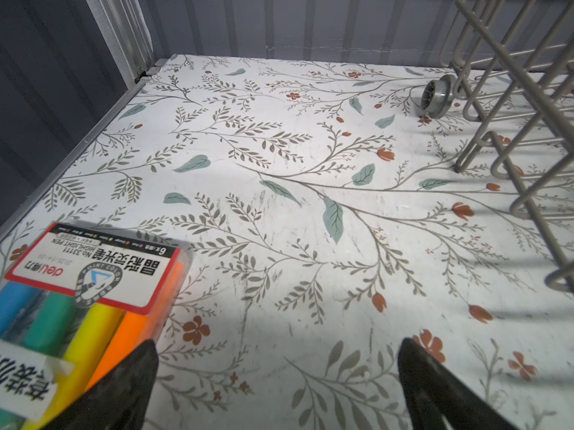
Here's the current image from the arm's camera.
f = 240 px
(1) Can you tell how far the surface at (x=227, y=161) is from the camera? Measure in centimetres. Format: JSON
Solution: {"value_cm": 22}
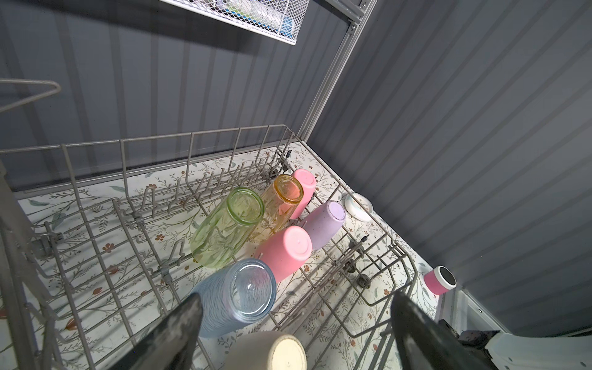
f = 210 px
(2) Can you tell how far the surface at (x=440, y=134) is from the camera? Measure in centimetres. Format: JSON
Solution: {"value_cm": 64}
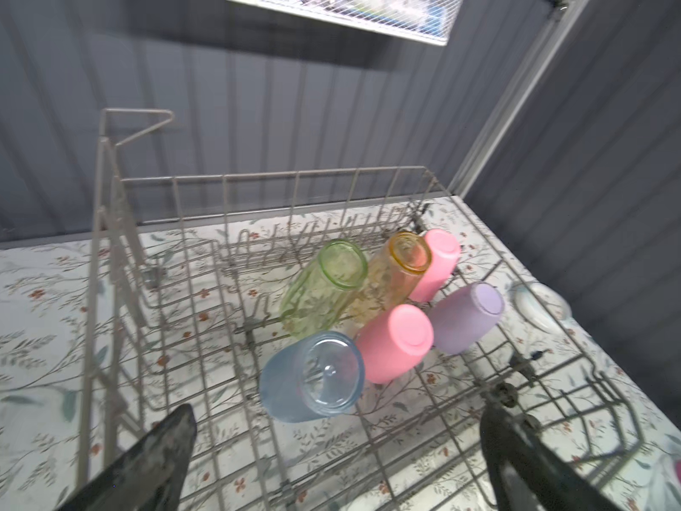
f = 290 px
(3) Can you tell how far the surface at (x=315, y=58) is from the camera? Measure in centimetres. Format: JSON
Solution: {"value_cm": 46}
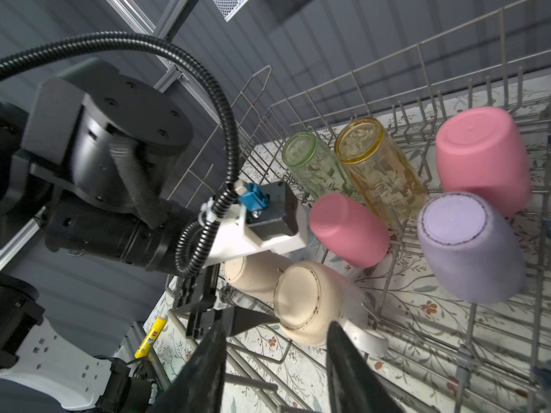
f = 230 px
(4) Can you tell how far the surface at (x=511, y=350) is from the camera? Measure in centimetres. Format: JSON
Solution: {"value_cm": 23}
